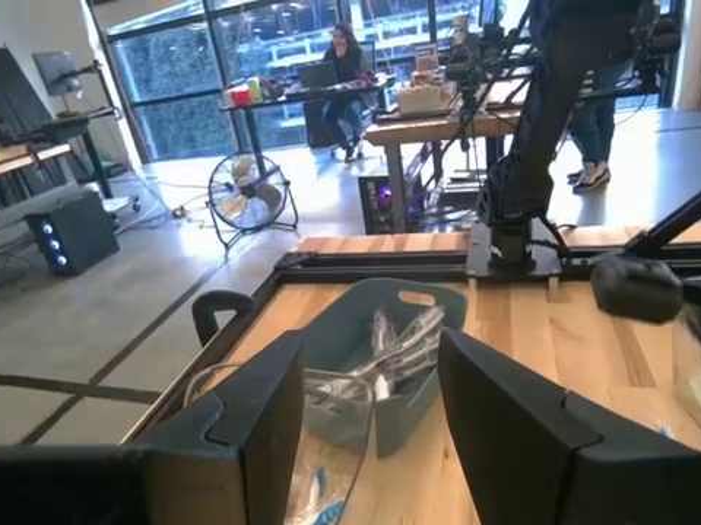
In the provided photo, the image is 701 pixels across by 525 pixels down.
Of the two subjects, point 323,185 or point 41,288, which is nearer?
point 41,288

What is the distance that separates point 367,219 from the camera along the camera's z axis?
109.28 inches

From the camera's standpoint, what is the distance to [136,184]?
4.957 m

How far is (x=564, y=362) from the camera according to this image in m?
0.520

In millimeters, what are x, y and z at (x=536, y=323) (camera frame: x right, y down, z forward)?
(231, 75, 592)

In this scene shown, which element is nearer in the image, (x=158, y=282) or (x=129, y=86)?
(x=158, y=282)

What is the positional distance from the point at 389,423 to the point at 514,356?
198 mm

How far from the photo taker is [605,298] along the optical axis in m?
0.251

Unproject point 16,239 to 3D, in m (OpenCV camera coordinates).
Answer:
(-2.625, -0.179, 3.607)

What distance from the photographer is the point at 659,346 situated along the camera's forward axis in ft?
1.704

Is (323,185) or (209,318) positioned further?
(323,185)

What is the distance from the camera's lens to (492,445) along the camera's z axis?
0.079 m

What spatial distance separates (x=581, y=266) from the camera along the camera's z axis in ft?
2.180

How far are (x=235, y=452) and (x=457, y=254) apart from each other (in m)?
0.735

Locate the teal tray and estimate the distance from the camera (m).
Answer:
[376, 363], 0.505 m

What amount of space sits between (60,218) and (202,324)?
10.553 ft

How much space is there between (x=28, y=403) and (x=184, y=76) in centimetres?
380.8

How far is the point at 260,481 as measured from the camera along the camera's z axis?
0.063 m
